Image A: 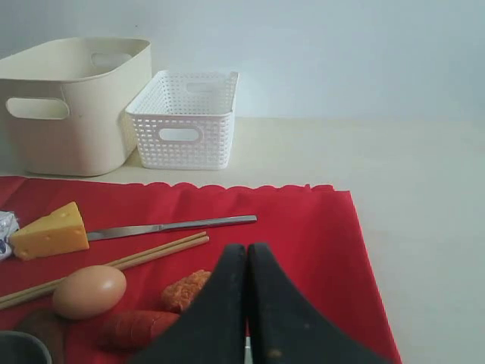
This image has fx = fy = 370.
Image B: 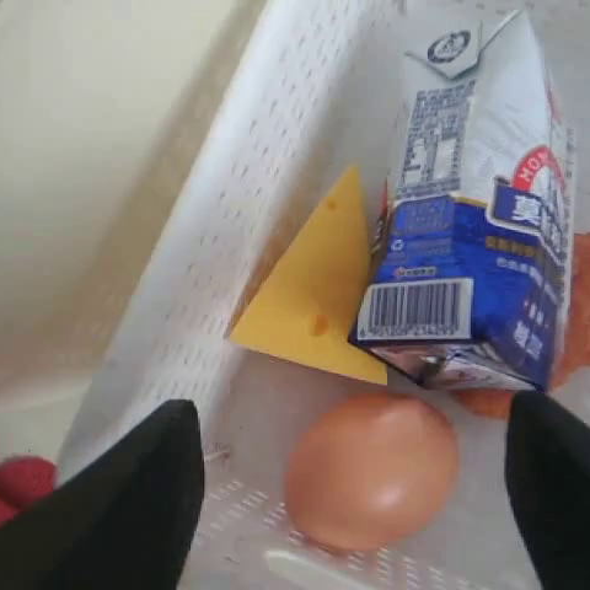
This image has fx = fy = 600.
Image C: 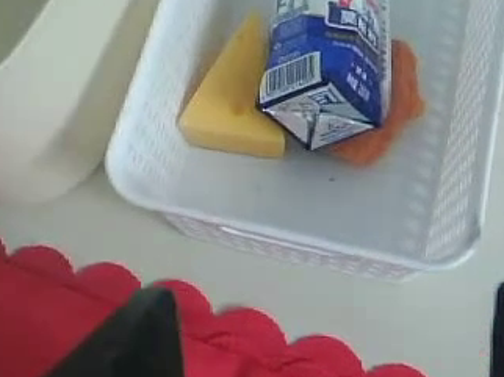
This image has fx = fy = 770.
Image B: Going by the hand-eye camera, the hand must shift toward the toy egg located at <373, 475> down.
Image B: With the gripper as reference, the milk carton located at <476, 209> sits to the right.
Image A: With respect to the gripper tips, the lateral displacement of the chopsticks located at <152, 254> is 9.1 centimeters left.
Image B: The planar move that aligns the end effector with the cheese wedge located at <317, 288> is 1.0 centimeters left and 0.4 centimeters up.
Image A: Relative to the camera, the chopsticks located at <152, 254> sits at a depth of 38.7 centimeters.
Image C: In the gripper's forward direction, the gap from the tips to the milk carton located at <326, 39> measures 23.4 centimeters.
